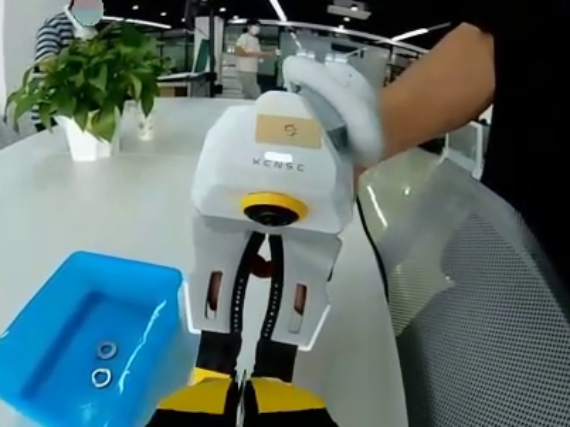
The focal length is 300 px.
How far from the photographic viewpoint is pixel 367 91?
4.75 inches

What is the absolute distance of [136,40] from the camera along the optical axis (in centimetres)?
55.1

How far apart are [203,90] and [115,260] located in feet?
8.334

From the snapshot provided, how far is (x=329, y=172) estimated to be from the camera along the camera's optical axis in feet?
0.363

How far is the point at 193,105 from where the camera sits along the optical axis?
1400 millimetres

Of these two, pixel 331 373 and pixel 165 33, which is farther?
pixel 165 33

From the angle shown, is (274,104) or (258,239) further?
(258,239)

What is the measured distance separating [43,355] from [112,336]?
0.235 ft

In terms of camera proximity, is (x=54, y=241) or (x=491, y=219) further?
(x=54, y=241)

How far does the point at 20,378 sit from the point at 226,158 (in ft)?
0.804

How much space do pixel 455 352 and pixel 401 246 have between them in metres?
0.187

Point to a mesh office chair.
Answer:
(516, 356)

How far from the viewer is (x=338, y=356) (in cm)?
24.8

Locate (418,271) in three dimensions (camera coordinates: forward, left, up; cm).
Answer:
(34.5, -17.0, -6.8)

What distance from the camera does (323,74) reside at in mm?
120

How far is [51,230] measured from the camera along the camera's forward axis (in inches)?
13.78

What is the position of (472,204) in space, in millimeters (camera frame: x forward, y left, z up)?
(300, -220, 15)

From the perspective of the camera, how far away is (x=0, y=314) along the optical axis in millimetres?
200
